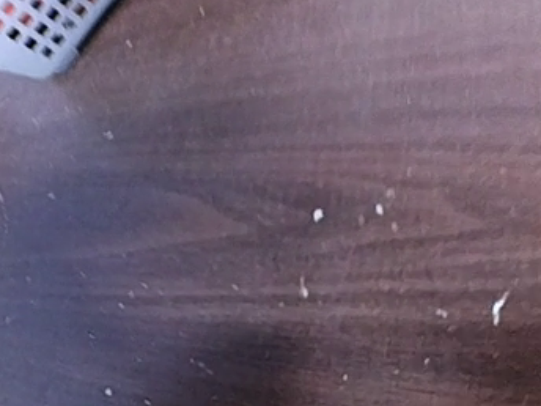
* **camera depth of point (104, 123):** 263 millimetres.
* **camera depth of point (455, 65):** 167 millimetres.
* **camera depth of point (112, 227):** 229 millimetres.
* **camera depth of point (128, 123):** 251 millimetres.
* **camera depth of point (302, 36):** 209 millimetres.
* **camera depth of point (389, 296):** 152 millimetres.
